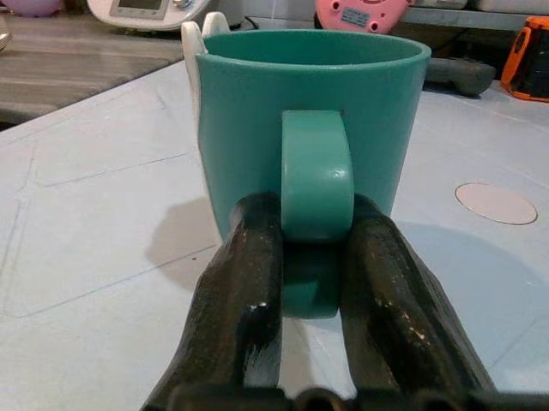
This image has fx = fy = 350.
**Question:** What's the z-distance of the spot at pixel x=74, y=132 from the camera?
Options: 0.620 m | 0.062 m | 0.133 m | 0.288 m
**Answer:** 0.288 m

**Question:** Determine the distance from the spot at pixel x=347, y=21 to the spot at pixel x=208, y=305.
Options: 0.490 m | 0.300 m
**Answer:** 0.490 m

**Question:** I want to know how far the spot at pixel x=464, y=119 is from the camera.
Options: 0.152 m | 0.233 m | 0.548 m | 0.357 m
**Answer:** 0.357 m

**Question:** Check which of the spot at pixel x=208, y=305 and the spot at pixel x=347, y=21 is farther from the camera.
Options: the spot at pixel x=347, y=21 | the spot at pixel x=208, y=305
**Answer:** the spot at pixel x=347, y=21

